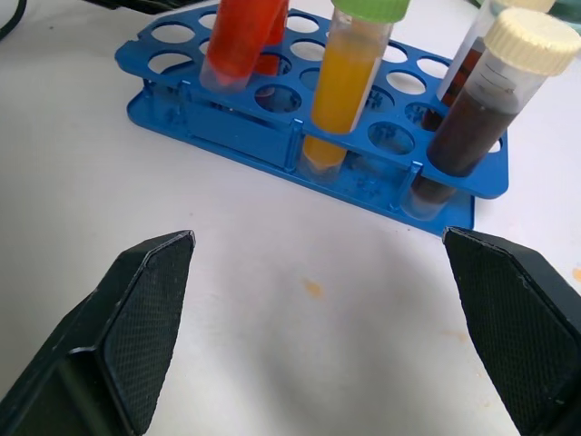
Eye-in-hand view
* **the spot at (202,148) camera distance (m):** 0.24
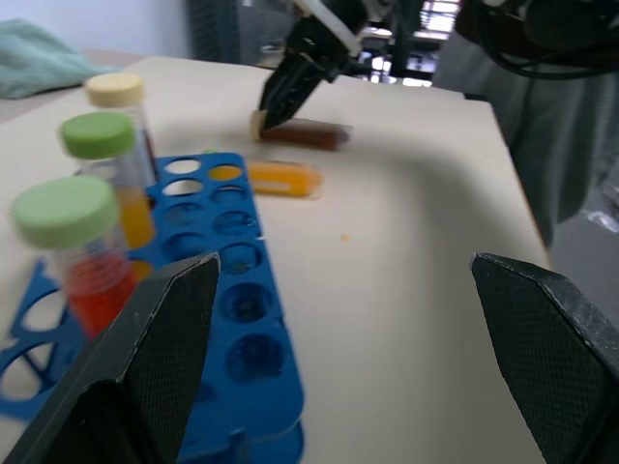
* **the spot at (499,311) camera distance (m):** 0.09
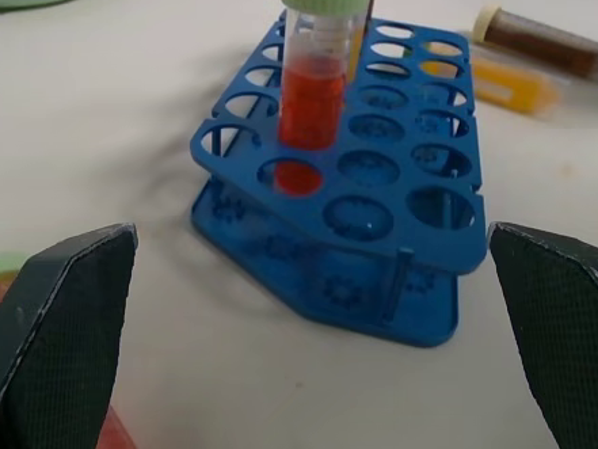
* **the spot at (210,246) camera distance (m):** 0.25
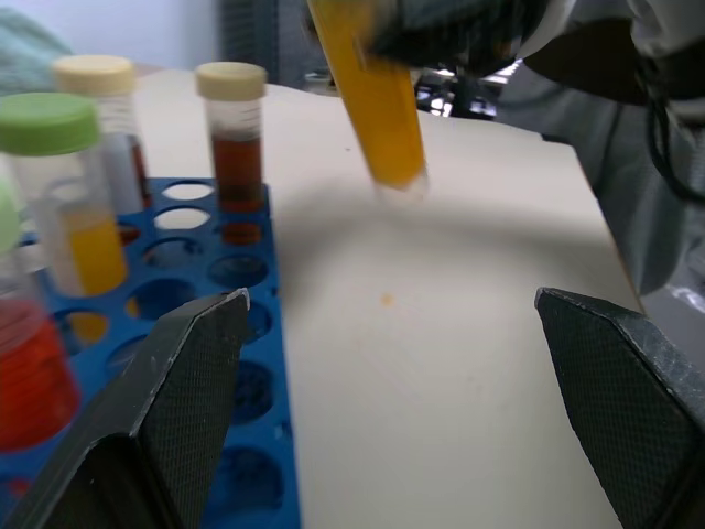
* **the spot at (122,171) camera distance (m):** 0.23
